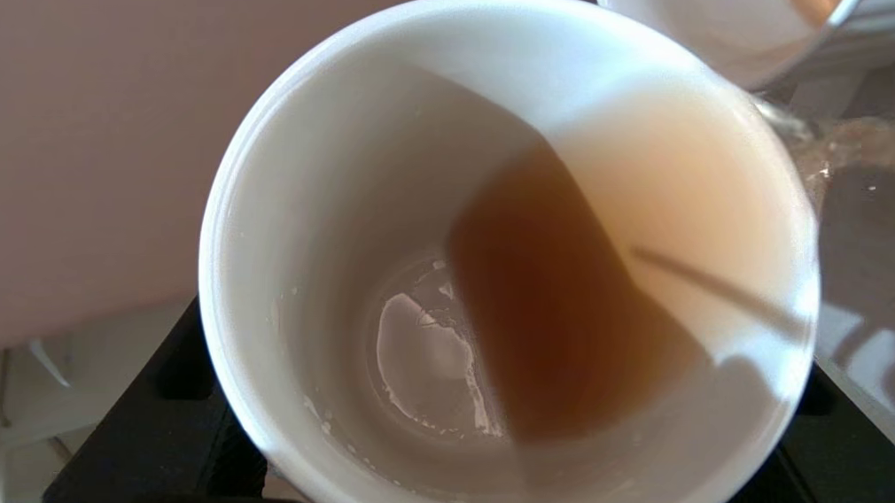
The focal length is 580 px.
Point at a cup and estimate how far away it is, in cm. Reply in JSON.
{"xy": [478, 73], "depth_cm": 9.9}
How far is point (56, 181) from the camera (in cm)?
36.6
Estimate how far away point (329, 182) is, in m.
0.103
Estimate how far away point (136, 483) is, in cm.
7.1
